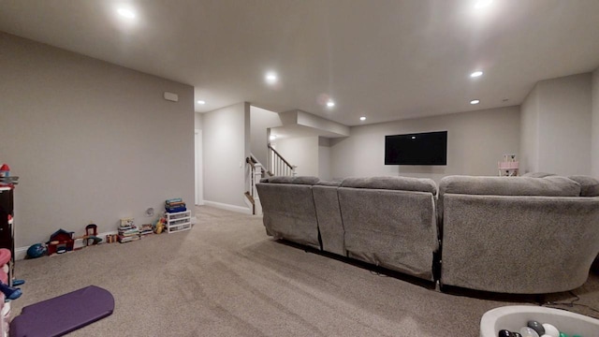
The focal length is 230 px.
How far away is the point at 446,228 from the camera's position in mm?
1656

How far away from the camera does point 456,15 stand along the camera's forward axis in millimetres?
2047

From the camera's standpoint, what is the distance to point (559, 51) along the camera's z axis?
8.61 ft

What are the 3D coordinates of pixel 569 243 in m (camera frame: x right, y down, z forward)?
(1.75, 0.49, 1.47)

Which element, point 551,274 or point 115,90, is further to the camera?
point 115,90

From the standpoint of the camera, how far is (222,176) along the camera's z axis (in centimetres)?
516

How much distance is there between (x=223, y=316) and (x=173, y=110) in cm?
329

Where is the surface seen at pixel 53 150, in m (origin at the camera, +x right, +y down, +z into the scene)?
(-2.87, -0.21, 2.64)

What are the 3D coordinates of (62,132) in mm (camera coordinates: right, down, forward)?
(-2830, -430, 2699)

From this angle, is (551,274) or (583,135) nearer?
(551,274)

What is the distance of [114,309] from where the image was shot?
157 centimetres

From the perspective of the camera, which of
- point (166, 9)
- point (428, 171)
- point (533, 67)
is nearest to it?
point (166, 9)

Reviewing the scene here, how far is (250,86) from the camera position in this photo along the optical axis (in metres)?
3.87

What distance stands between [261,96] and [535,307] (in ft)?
14.3

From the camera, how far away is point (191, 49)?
269 cm

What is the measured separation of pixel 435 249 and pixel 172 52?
3462 millimetres

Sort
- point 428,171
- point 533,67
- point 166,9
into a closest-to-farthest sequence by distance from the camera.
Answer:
1. point 166,9
2. point 533,67
3. point 428,171

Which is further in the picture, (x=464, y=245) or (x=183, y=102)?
(x=183, y=102)

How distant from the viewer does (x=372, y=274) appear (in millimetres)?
2074

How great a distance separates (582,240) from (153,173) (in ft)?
14.9

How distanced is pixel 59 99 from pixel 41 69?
13.3 inches

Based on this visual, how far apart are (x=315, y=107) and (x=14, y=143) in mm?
4572

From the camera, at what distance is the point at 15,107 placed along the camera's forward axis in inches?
95.4
